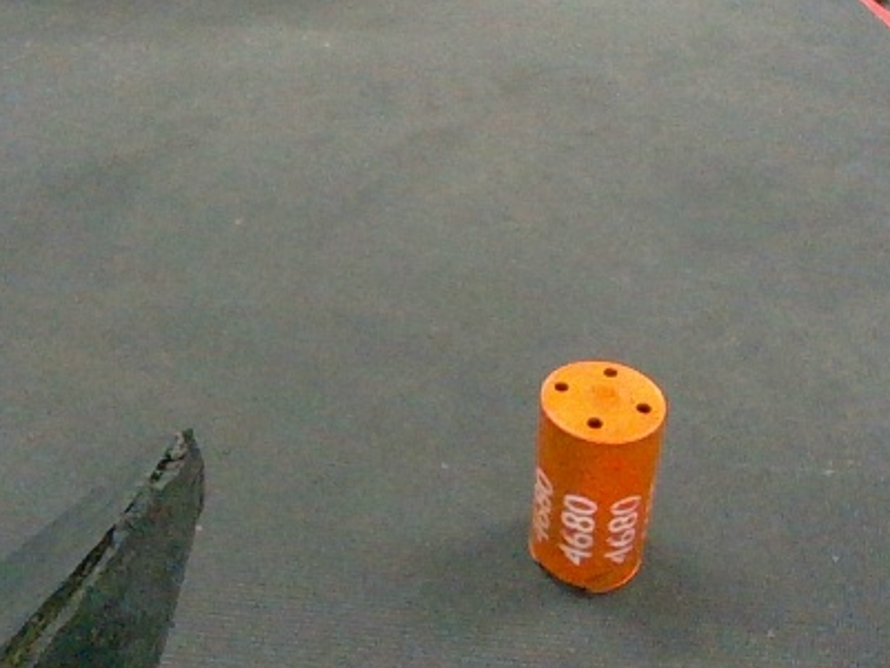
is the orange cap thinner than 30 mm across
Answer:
No
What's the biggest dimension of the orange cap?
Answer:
Physically, the orange cap is about 89 mm in length.
